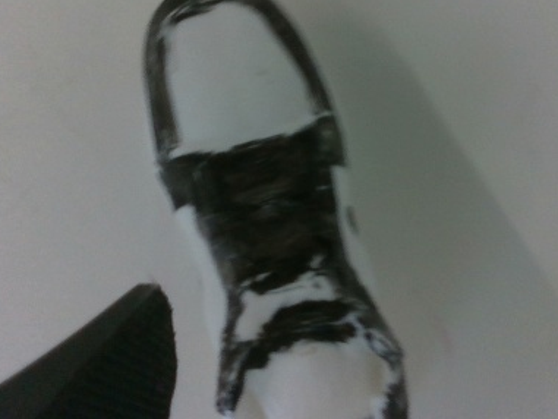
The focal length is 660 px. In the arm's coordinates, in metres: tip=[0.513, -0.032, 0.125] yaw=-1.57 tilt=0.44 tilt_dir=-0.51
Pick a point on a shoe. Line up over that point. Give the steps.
Shoe: at (245, 123)
Where the gripper would land: (324, 295)
Gap right in the image ≈ -0.018 m
Gap up in the image ≈ 0.043 m
Image right, in the arm's axes = (cos(yaw), sin(yaw)) = (cos(-1.57), sin(-1.57)) = (0.001, -1.000)
Image up, in the arm's axes = (-sin(yaw), cos(yaw)) = (1.000, 0.001)
Move = gap right · image right + gap up · image up = -0.018 · (0.001, -1.000) + 0.043 · (1.000, 0.001) = (0.043, 0.018) m
Goal = tip + move = (0.513, -0.032) + (0.043, 0.018) = (0.556, -0.014) m
Length of the move = √(0.043² + 0.018²) = 0.047 m
Lined up already (within 0.02 m)? 0.047 ≥ 0.02, so no
